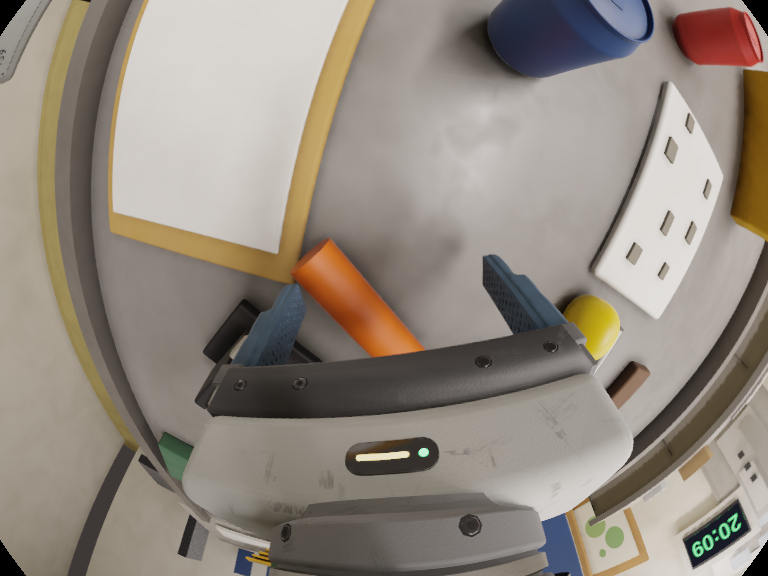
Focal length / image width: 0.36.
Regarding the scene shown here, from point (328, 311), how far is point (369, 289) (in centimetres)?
3.1

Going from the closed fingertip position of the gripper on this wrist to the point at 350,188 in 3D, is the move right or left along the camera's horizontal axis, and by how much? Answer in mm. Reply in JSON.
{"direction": "left", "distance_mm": 27}

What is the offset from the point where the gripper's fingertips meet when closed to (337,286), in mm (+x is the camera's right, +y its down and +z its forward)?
(-33, 2, 7)

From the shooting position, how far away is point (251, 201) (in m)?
0.165

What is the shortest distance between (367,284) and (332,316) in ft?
0.107

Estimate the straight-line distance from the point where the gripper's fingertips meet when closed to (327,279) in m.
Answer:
0.040

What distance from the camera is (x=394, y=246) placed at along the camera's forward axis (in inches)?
7.68

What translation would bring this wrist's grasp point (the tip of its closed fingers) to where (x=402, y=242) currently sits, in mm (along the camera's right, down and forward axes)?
(9, -30, 30)

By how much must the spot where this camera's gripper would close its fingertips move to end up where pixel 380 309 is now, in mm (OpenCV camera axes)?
(-7, 17, 26)

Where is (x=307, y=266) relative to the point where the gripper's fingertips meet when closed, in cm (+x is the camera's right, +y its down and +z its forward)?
(-5.1, -1.0, 0.0)

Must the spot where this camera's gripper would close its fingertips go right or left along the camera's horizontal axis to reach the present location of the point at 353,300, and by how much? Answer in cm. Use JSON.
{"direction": "left", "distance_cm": 2.4}

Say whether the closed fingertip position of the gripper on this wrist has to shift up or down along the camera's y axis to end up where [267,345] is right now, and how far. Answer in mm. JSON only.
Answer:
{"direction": "down", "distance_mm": 28}

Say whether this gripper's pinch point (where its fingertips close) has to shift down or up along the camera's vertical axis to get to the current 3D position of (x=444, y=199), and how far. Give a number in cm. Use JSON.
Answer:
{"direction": "up", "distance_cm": 5.8}

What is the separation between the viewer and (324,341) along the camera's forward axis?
0.236 meters

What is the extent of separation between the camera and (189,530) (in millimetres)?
1080

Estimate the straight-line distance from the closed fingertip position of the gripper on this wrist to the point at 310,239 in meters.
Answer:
0.071

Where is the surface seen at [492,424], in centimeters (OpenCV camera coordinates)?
(2.3, 2.9, 5.1)

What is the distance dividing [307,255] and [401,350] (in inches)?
3.75

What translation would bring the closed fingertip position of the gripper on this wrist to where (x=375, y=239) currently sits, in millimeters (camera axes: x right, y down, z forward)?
(-10, -31, 29)

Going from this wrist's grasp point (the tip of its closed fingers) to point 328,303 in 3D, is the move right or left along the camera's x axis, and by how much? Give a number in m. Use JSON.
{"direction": "left", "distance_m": 0.040}
